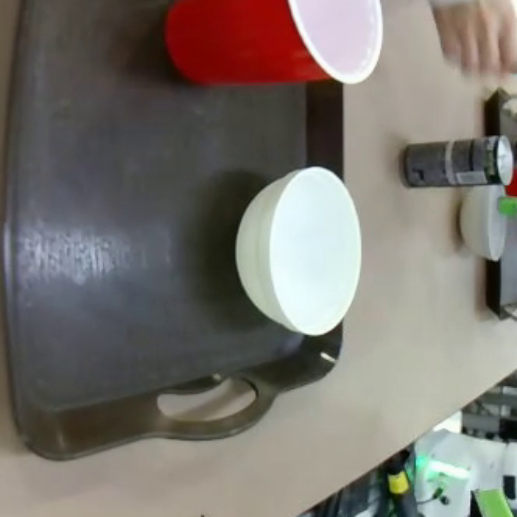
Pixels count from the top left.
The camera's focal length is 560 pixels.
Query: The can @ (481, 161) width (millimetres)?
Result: Roughly 48 millimetres
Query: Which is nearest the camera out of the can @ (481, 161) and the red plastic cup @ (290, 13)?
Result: The red plastic cup
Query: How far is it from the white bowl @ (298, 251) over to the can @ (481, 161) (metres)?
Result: Roughly 0.285 metres
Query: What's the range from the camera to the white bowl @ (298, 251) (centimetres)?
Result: Roughly 35.9 centimetres
